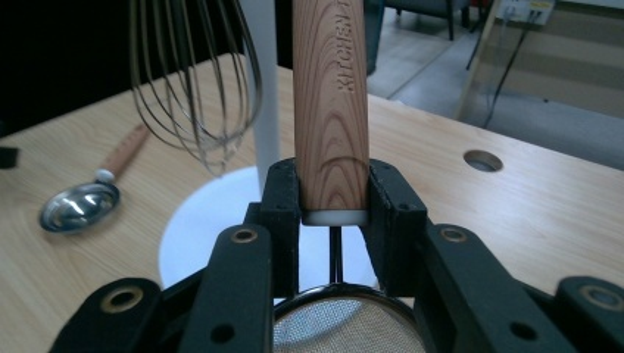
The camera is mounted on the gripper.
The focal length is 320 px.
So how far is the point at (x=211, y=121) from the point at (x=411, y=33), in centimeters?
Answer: Roughly 303.2 cm
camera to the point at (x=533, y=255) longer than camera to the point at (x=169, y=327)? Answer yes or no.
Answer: Yes
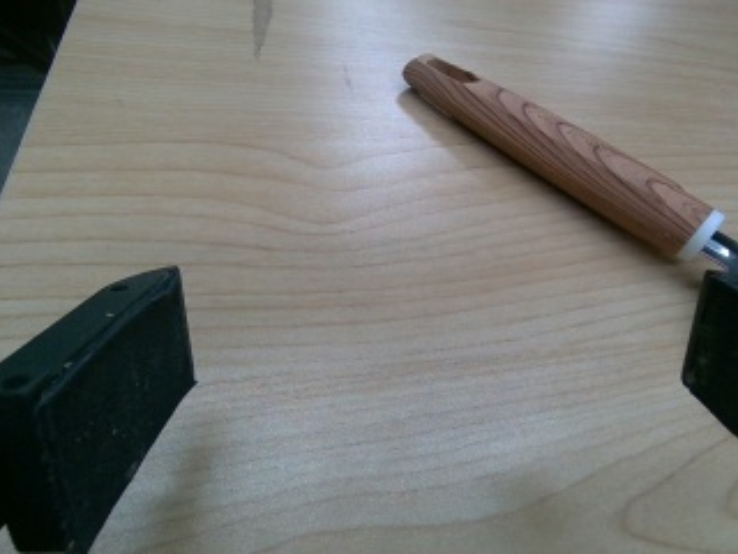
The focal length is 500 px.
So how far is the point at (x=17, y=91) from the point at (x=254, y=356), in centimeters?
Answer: Roughly 145.4 cm
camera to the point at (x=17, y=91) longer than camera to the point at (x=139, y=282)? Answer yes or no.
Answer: Yes
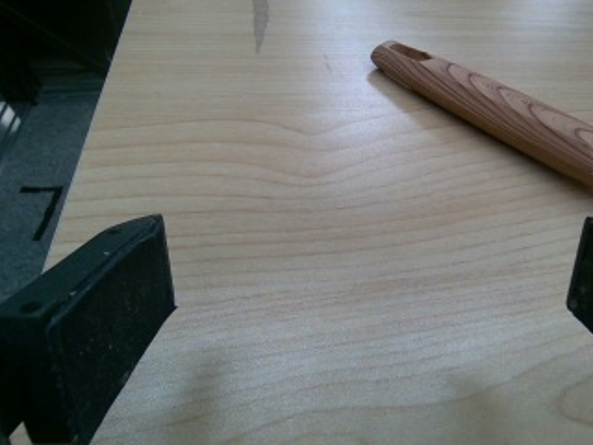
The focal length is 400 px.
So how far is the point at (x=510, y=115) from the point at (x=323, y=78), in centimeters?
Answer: Roughly 8.8 cm
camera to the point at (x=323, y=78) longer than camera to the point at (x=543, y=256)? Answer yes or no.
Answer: Yes
